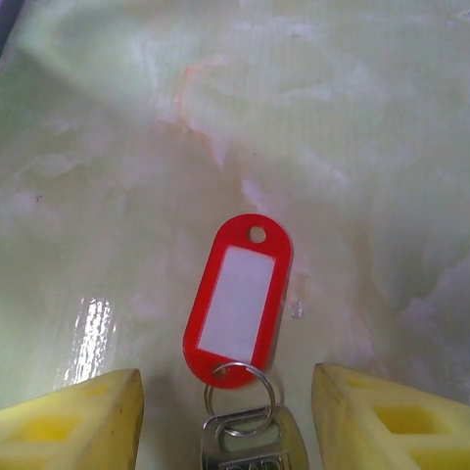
Checking alignment: is the red tag at pixel (237,299) over 4 cm off the gripper's pointing line? (Y/N)
N.
The silver key at pixel (254,449) is the goal: which vertical direction on screen gets the red tag at pixel (237,299) there?
down
